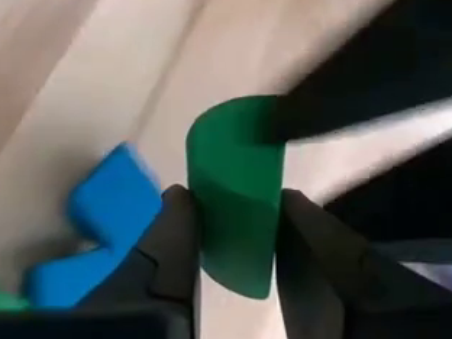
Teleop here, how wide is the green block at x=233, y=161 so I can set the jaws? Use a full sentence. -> The green block at x=233, y=161 is roughly 1.8 cm across.
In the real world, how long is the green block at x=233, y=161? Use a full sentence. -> At full length, the green block at x=233, y=161 measures close to 4.6 cm.
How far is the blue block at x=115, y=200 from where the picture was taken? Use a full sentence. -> The picture puts the blue block at x=115, y=200 at a depth of 17.0 cm.
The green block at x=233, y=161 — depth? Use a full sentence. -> In camera coordinates, the green block at x=233, y=161 has a depth of 10.2 cm.
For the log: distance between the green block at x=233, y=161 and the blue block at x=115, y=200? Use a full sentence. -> Measured in 3D, the distance from the green block at x=233, y=161 to the blue block at x=115, y=200 is 8.0 cm.
